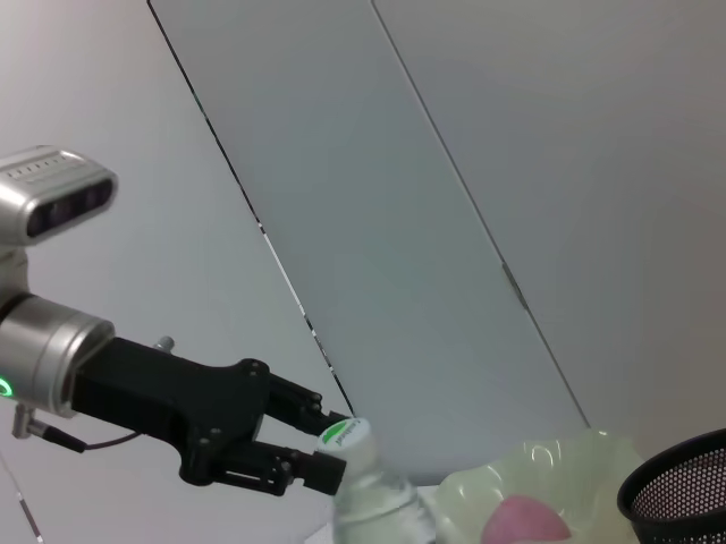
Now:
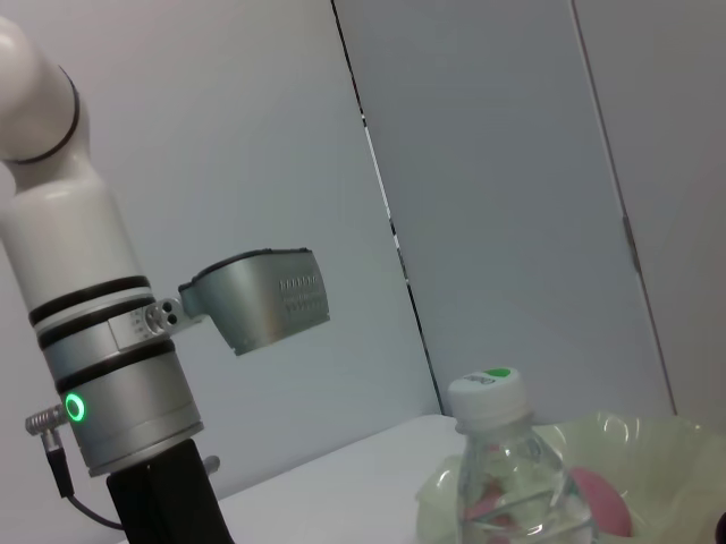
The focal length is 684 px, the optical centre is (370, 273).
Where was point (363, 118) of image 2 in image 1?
[261, 226]
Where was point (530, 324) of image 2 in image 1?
[449, 380]
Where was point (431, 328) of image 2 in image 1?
[363, 407]
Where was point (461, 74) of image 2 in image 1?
[337, 170]
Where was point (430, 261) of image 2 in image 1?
[348, 343]
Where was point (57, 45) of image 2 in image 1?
out of view
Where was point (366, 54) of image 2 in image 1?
[251, 169]
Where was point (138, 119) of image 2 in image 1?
[41, 267]
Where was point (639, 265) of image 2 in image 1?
[524, 303]
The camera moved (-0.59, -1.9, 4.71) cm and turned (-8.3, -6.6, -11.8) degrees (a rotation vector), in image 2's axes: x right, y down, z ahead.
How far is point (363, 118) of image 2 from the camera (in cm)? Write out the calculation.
In image 1: (261, 226)
Lens distortion: small
Without the rotation = (261, 226) rotated by (8.3, 6.6, 11.8) degrees = (361, 113)
Parallax in y = 113 - 118 = -5 px, too small to triangulate
Depth ≈ 90.7 cm
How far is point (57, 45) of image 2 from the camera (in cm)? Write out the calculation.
In image 1: out of view, so can't triangulate
Depth ≈ 76.9 cm
